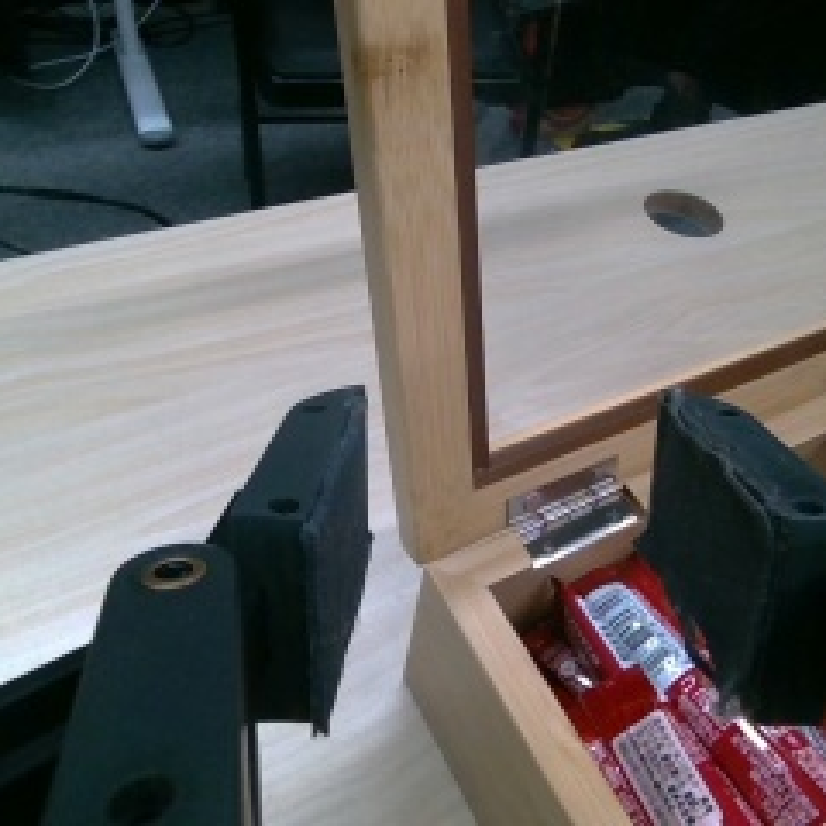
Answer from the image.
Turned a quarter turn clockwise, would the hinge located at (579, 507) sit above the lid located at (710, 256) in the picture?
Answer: Yes.
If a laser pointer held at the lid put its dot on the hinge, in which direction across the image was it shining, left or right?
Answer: Left.
